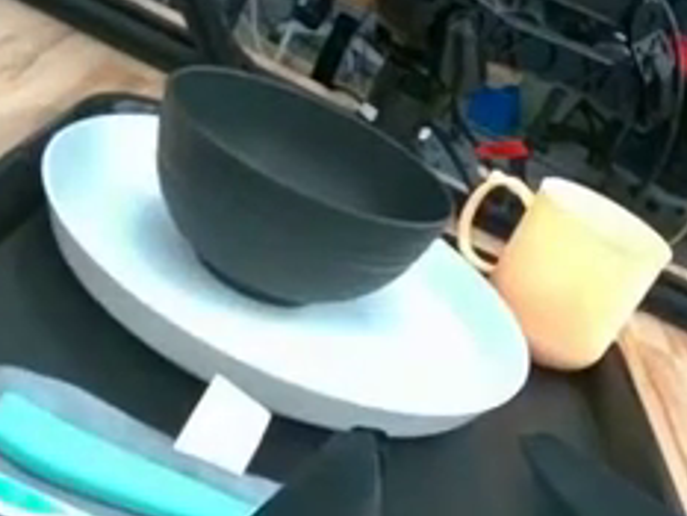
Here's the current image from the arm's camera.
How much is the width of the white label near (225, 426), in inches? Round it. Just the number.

1

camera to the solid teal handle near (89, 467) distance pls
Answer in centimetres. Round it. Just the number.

31

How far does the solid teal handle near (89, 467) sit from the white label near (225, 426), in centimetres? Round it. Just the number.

6

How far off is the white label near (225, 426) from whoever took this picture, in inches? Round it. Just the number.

14

